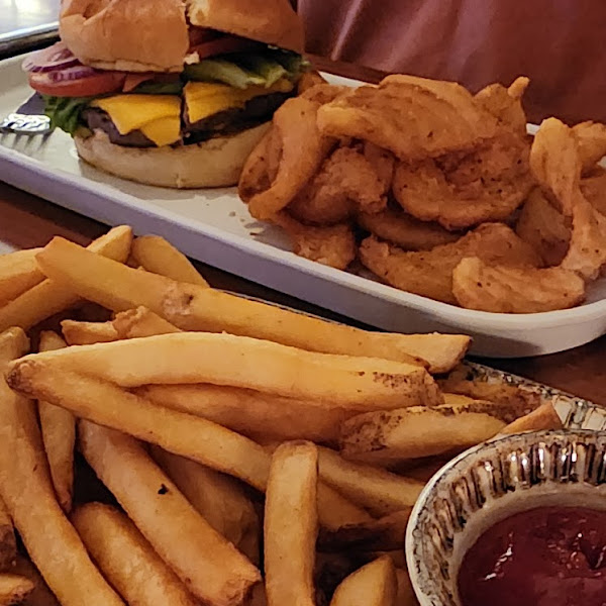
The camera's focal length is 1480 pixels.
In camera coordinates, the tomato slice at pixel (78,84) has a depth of 77 cm.
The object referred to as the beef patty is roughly 11 cm long.
